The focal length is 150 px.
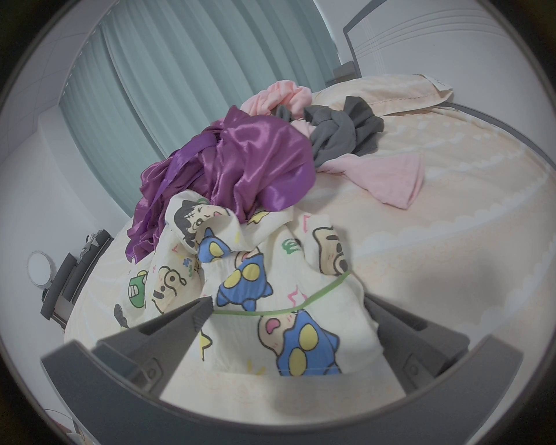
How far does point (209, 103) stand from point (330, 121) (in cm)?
127.0

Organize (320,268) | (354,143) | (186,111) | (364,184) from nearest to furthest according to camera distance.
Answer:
1. (320,268)
2. (364,184)
3. (354,143)
4. (186,111)

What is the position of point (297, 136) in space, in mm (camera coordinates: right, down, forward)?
(16, -70, 110)

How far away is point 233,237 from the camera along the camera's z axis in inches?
4.25

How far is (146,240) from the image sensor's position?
0.16 meters

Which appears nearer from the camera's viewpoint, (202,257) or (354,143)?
(202,257)

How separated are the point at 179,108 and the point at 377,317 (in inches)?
63.38

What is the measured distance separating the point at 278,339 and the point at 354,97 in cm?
35.4

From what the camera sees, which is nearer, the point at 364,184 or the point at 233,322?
the point at 233,322

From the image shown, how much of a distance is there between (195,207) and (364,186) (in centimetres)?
15.4

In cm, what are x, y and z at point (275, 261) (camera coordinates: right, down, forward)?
(-0.2, 2.8, 10.6)

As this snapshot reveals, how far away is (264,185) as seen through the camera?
0.387ft

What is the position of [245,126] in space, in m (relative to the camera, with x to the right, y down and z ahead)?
(-0.030, -0.091, 0.125)

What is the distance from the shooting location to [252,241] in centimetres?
11.2

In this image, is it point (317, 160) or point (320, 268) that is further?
point (317, 160)

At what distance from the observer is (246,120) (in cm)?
12.8

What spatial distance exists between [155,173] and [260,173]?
0.416 feet

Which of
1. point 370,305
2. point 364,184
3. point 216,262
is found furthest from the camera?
point 364,184

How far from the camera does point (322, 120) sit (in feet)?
0.59

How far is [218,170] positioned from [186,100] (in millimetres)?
1418

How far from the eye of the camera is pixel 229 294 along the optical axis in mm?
93

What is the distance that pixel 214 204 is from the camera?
0.413 feet

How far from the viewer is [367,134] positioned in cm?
19.7
